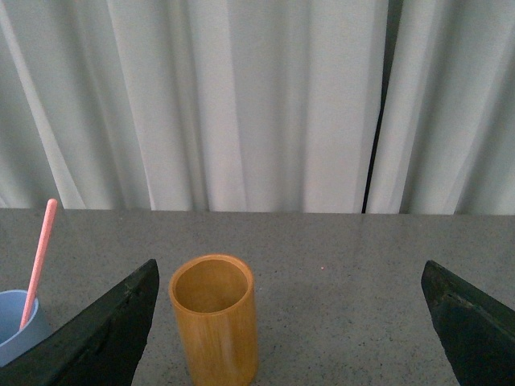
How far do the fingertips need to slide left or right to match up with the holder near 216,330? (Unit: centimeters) left by 4.5
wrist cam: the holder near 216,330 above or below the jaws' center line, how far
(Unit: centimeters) down by 17.3
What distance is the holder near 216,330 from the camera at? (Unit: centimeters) 28.2
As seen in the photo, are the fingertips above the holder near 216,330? yes
